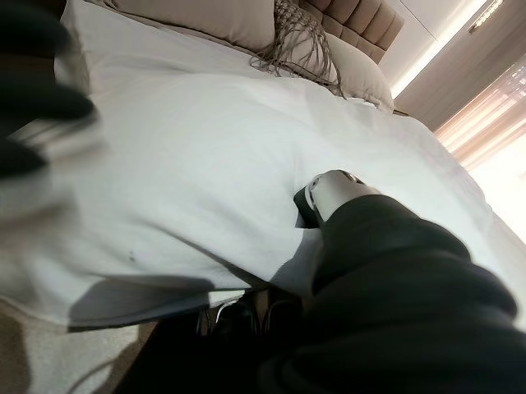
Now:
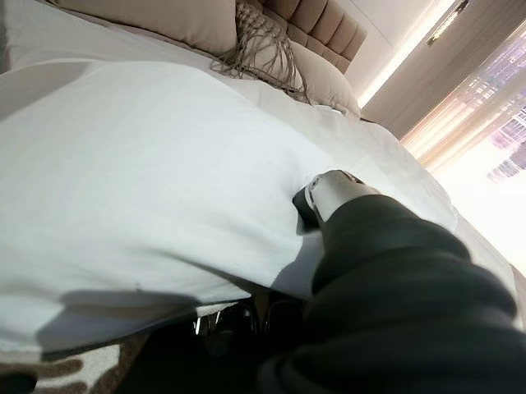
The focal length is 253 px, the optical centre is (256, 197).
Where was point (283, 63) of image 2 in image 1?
[319, 57]
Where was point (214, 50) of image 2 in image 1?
[254, 46]
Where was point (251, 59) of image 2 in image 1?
[288, 54]
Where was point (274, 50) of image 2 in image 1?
[311, 44]
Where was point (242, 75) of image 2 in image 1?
[278, 70]
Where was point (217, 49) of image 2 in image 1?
[256, 45]
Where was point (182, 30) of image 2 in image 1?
[225, 29]
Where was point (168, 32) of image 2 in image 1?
[211, 30]
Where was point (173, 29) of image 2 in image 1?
[216, 28]
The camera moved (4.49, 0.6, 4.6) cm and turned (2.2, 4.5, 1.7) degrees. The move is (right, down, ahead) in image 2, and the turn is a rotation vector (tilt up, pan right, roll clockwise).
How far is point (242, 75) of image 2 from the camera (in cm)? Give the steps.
Match in image 1: (278, 70)
Lens distortion: small
Without the rotation = (278, 70) rotated by (-2.2, -4.5, -1.7) degrees = (254, 82)
Shift in x = 254 - 242 = 12 px
Pixels from centre = 254 - 256 = -2 px
Depth = (focal length · move right - pixels from centre · move ahead) / shift = (253 · 4.49 - (-2) · 4.6) / 12 = (1135.97 - (-9.2)) / 12 = 1145.17 / 12 = 95.4 cm
